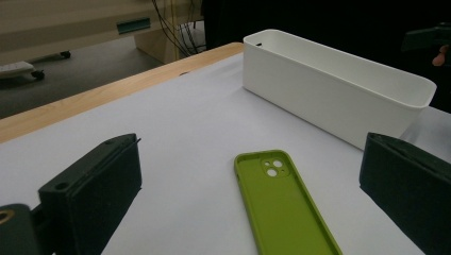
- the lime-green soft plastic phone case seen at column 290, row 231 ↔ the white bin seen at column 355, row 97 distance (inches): 7.4
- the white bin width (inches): 5.1
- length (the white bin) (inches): 10.0
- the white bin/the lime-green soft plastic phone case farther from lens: white bin
